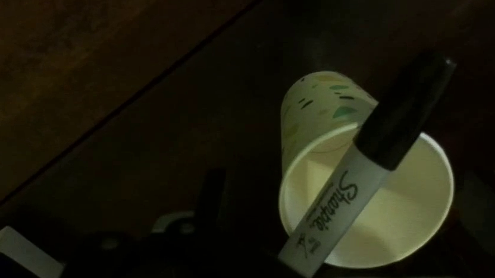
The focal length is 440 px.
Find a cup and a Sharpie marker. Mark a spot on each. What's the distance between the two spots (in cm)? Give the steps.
Cup: at (326, 109), depth ≈ 23.0 cm
Sharpie marker: at (392, 126), depth ≈ 18.0 cm
Difference across the image ≈ 2.3 cm
Depth difference = 23.0 - 18.0 = 5.0 cm
Total distance = sqrt(difference across the image^2 + depth difference^2) = sqrt(2.3^2 + 5.0^2) = 5.5 cm
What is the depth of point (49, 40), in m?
0.28
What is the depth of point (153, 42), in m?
0.28
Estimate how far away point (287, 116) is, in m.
0.27
